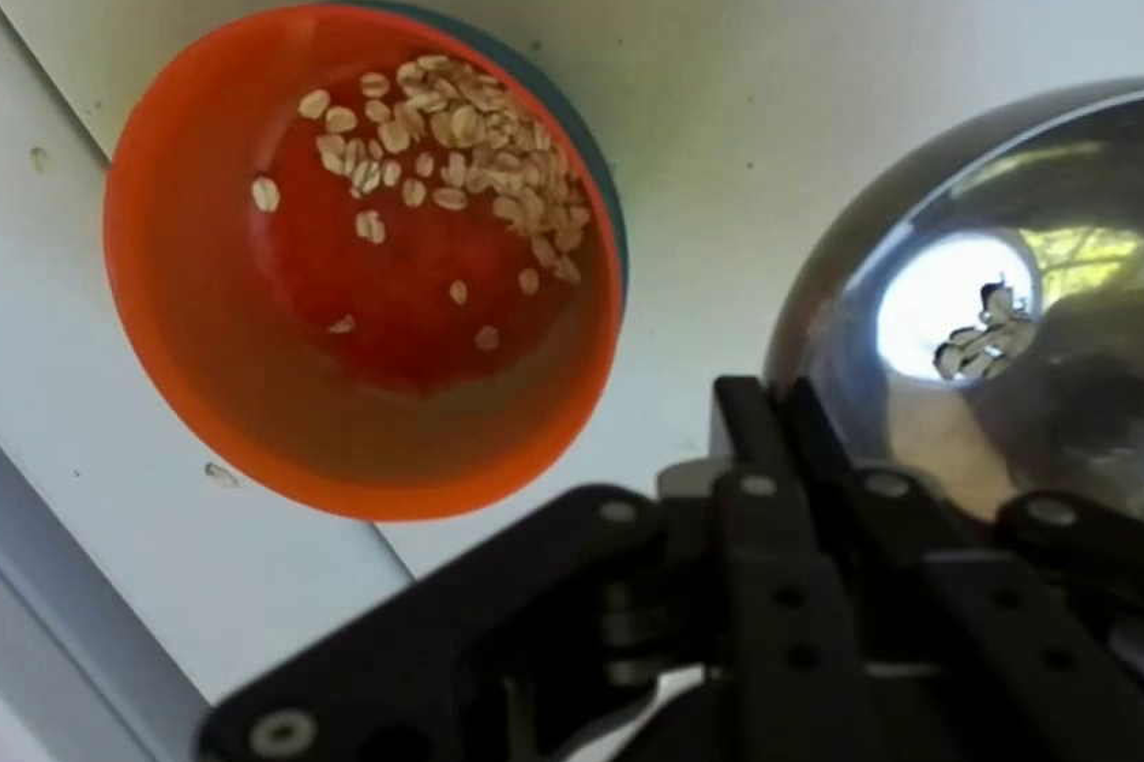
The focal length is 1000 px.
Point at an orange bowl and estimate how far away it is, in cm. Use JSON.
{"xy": [372, 447], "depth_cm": 25.4}
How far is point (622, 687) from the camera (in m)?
0.12
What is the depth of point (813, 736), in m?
0.08
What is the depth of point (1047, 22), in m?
0.25
